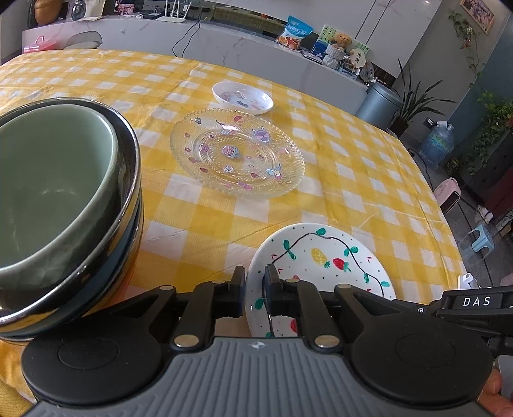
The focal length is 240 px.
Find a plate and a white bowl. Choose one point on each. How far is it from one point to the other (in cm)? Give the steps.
Plate: at (236, 152), depth ≈ 25.8 cm
White bowl: at (236, 96), depth ≈ 35.2 cm
Offset across the image ≈ 12.3 cm
Depth offset = 35.2 − 25.8 = 9.4 cm
Straight-line distance = √(offset across the image² + depth offset²) = √(12.3² + 9.4²) = 15.5 cm
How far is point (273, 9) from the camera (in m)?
1.247
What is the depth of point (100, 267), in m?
0.065
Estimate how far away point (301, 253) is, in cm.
19.6
